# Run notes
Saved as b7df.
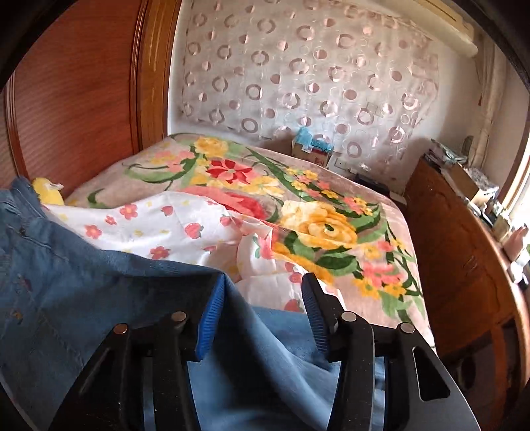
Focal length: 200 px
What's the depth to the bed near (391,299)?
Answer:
52.6 centimetres
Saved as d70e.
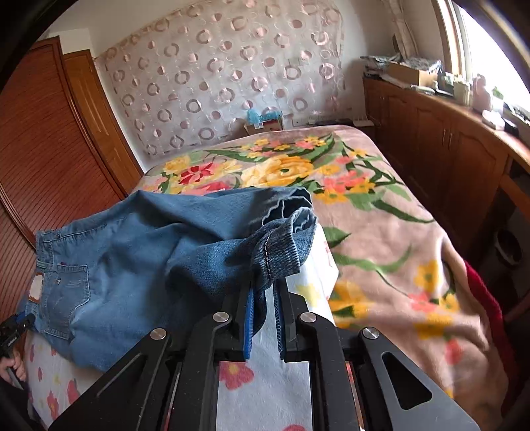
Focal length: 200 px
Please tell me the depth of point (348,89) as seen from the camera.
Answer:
141.4 centimetres
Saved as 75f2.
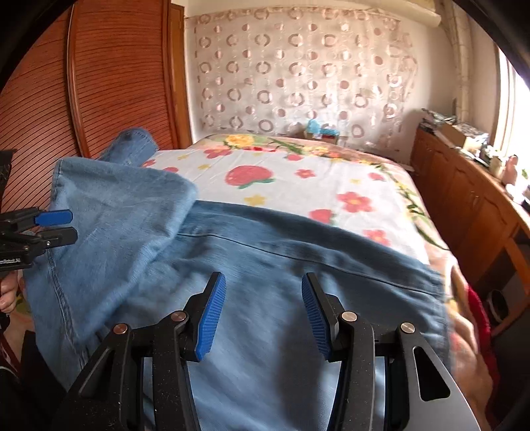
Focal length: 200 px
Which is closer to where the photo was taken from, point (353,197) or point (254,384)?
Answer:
point (254,384)
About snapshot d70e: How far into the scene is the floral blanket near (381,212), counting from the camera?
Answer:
45.5 centimetres
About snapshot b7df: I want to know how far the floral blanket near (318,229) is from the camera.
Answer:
75.9 centimetres
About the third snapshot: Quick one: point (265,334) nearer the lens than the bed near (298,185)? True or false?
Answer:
true
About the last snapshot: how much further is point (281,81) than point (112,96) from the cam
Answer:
93.9 centimetres
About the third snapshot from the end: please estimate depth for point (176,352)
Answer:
6.0 centimetres
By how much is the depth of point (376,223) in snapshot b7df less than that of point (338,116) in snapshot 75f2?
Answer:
79.8 centimetres
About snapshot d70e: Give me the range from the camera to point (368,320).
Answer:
26.9 centimetres
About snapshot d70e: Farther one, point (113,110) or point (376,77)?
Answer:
point (113,110)
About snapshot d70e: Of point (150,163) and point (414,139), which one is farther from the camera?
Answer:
point (150,163)
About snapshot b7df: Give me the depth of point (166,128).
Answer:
173.4 centimetres
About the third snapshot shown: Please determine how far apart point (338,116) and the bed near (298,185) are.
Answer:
177.9 centimetres
